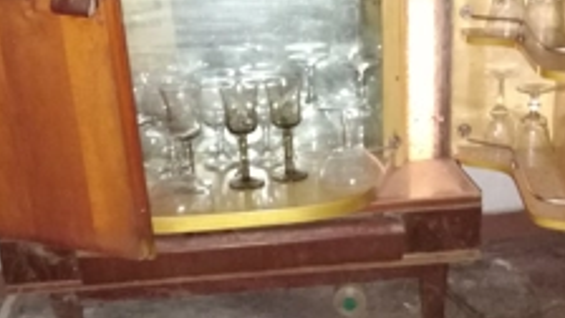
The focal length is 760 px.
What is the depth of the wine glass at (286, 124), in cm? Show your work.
Endpoints: (282, 72), (290, 182)
Actual size ≈ 19.5 cm
Apparent size = sqrt((290 - 282)^2 + (182 - 72)^2) = 110 px
Distance from the camera = focal length * actual size / apparent size = 760 * 19.5 / 110 = 134.7 cm
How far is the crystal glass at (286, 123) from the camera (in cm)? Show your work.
Endpoints: (281, 72), (290, 182)
Actual size ≈ 19.5 cm
Apparent size = sqrt((290 - 281)^2 + (182 - 72)^2) = 110 px
Distance from the camera = focal length * actual size / apparent size = 760 * 19.5 / 110 = 134.7 cm
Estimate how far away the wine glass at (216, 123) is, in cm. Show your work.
Endpoints: (213, 75), (217, 172)
Actual size ≈ 17.9 cm
Apparent size = sqrt((217 - 213)^2 + (172 - 75)^2) = 97 px
Distance from the camera = focal length * actual size / apparent size = 760 * 17.9 / 97 = 140.2 cm
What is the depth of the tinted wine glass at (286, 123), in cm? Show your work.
Endpoints: (281, 72), (290, 182)
Actual size ≈ 19.5 cm
Apparent size = sqrt((290 - 281)^2 + (182 - 72)^2) = 110 px
Distance from the camera = focal length * actual size / apparent size = 760 * 19.5 / 110 = 134.7 cm
